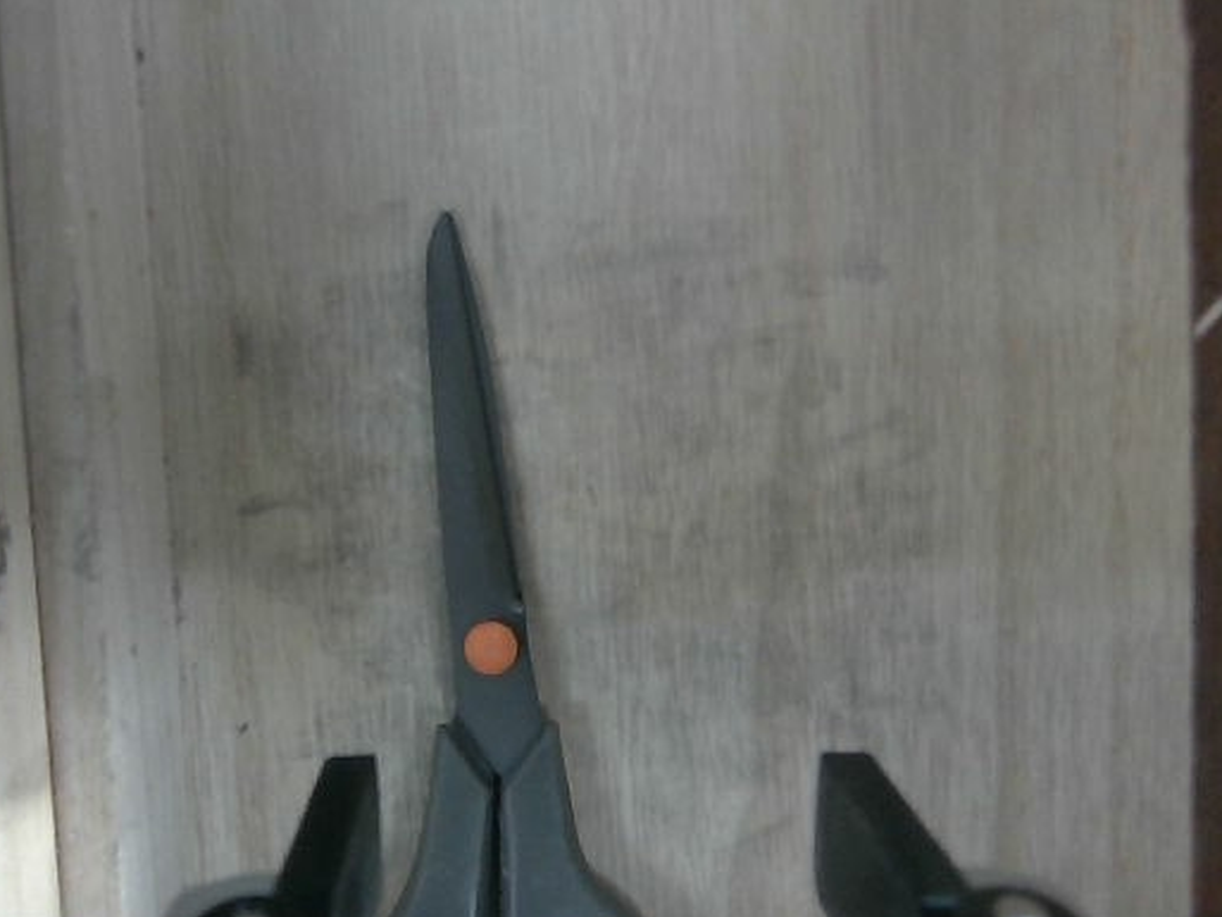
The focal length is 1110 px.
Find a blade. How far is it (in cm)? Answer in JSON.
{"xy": [494, 706], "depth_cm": 20.7}
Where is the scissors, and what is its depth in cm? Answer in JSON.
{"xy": [506, 896], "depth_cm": 20.6}
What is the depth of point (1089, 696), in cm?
21.3
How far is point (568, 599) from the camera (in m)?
0.211
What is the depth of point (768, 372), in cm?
20.8
